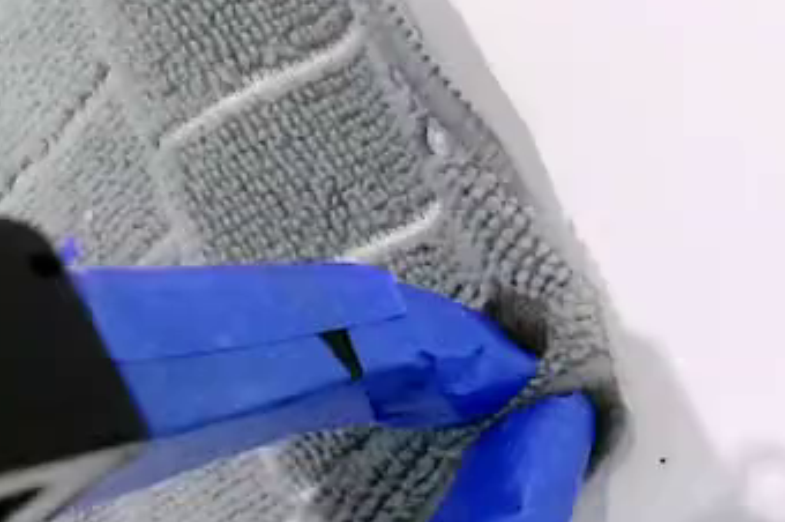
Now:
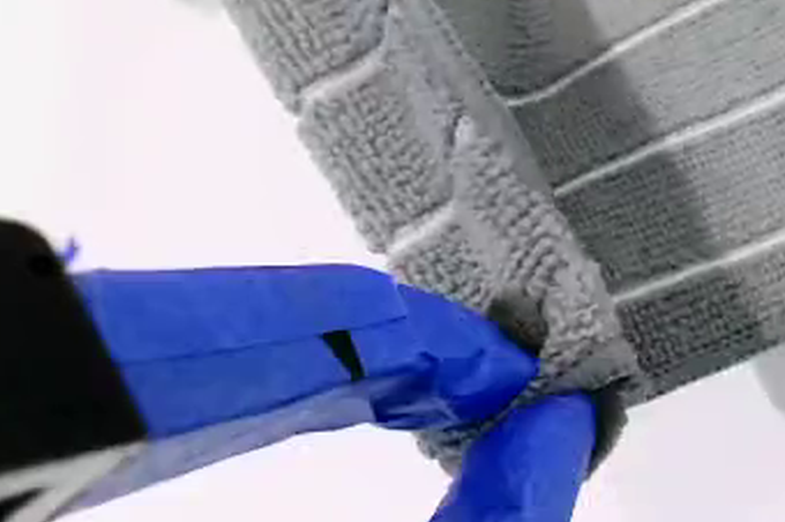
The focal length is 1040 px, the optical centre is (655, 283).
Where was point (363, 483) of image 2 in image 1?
out of view
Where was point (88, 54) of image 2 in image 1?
out of view
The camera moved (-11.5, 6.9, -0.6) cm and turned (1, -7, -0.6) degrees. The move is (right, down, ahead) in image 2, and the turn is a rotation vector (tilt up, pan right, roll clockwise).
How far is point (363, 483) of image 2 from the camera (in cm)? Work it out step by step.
In image 1: out of view, so can't triangulate
Depth by eye: about 27.3 cm
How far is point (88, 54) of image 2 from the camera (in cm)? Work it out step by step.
In image 1: out of view, so can't triangulate
Depth by eye: about 31.4 cm
